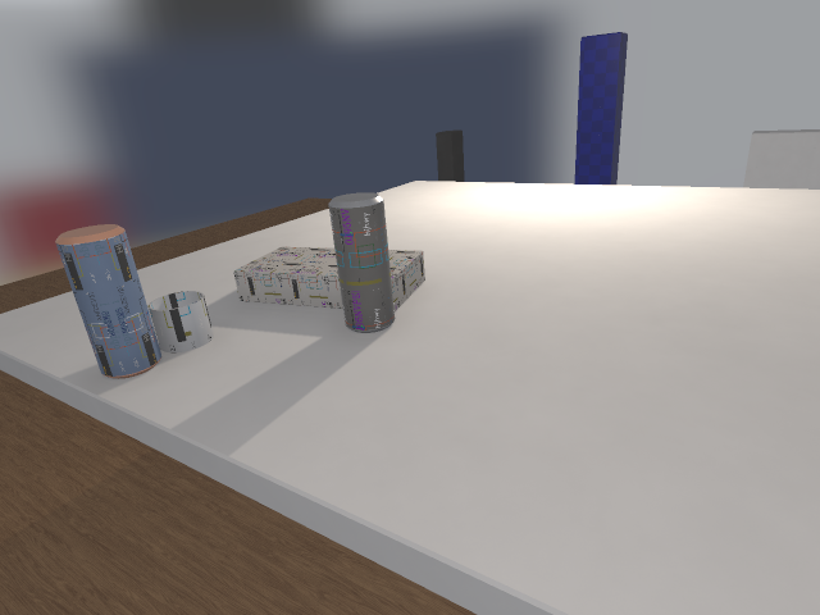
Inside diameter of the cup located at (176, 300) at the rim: 5.0cm
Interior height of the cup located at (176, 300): 4.3cm
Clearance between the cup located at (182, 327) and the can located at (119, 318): 0.7cm
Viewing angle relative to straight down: 68°
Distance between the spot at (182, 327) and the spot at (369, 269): 19.5cm
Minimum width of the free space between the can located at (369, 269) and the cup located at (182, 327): 14.0cm
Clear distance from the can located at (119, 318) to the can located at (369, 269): 18.0cm
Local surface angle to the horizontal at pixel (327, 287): 90°
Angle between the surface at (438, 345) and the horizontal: 0°
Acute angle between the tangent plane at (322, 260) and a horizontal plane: 0°
